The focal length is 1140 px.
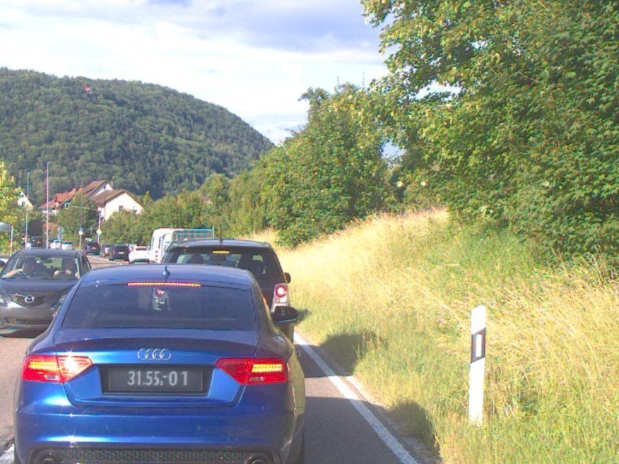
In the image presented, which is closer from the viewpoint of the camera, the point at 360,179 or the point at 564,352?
the point at 564,352

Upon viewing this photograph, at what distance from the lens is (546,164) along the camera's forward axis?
1773cm

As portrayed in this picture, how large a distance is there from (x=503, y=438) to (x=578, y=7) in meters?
11.3

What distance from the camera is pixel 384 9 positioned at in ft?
87.5

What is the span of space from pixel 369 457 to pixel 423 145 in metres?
17.0

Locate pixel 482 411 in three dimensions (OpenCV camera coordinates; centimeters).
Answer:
(150, 148, 995)

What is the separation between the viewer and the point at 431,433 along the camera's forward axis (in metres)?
9.40

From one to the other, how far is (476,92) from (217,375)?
705 inches

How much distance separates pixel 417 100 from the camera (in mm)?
27692

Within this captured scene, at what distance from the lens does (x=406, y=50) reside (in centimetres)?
2653

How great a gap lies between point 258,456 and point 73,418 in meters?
1.06

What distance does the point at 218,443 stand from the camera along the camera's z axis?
6.32m

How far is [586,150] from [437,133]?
6.60 metres

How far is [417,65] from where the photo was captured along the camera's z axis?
27094 mm

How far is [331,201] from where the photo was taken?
58.4 m

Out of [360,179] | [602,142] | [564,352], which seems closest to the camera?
[564,352]

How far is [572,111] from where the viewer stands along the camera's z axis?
60.8 ft

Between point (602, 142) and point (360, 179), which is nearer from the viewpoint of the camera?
point (602, 142)

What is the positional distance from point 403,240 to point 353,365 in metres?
25.2

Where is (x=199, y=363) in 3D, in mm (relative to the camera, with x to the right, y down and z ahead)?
(-619, 706, 6407)

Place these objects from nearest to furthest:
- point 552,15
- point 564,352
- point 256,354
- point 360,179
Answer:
point 256,354 → point 564,352 → point 552,15 → point 360,179

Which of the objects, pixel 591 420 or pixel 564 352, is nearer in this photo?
pixel 591 420

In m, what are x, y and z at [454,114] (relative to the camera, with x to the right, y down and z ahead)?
(3.46, -2.67, 27.43)
